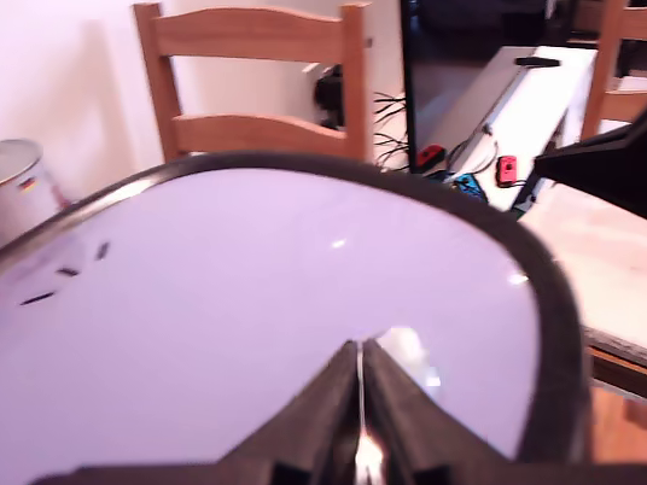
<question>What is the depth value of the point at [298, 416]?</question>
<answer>The depth is 0.094 m.</answer>
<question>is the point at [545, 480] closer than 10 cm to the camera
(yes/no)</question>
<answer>yes</answer>
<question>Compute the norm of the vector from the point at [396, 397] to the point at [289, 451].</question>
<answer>It's about 0.025 m.</answer>
